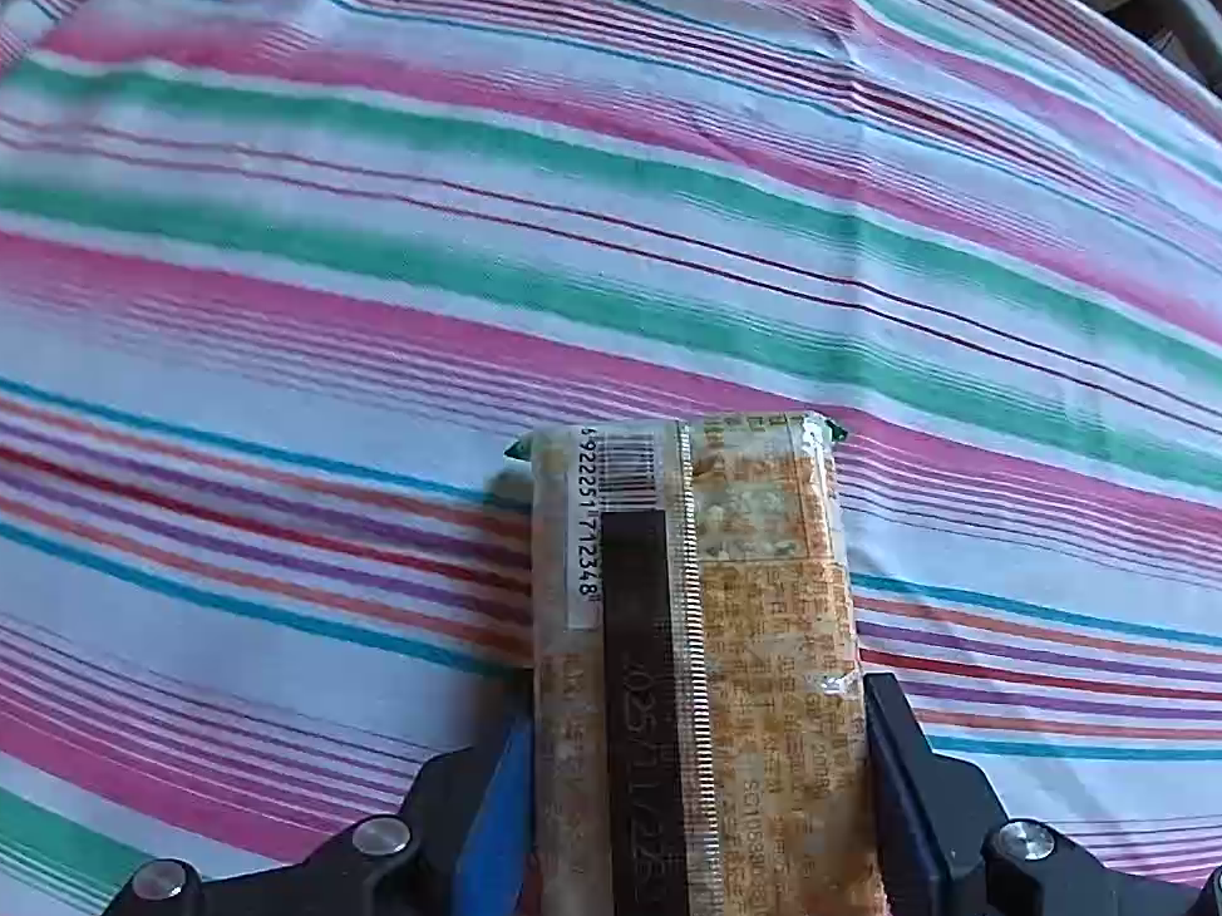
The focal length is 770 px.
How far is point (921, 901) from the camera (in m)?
0.078
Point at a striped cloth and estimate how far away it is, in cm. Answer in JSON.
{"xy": [296, 177], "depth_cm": 15.7}
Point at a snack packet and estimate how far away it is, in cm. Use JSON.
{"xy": [706, 851], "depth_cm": 9.9}
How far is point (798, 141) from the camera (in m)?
0.204
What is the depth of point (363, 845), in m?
0.075
